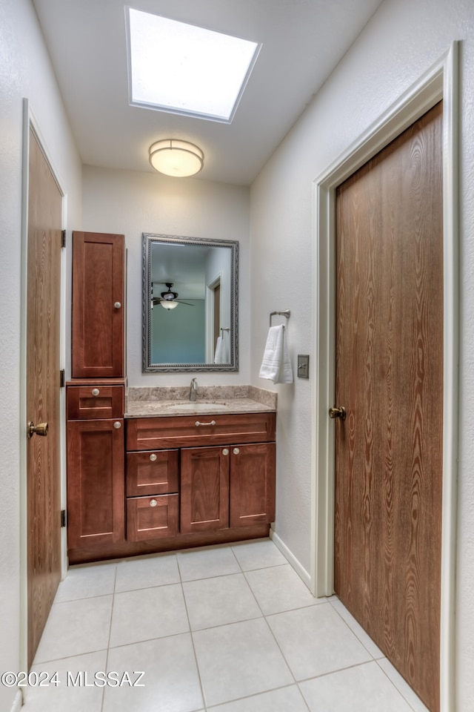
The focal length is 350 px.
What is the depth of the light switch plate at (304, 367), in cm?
187.3
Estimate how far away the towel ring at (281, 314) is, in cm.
207.4
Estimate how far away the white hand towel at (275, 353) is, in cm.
199.9
